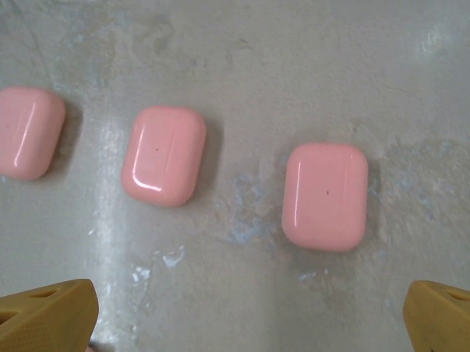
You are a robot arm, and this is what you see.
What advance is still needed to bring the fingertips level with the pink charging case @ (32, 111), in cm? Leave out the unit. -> 12
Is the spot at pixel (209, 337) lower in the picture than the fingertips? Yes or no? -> Yes
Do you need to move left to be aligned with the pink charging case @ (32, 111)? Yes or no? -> Yes
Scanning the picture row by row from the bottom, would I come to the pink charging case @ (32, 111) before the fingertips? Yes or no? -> No
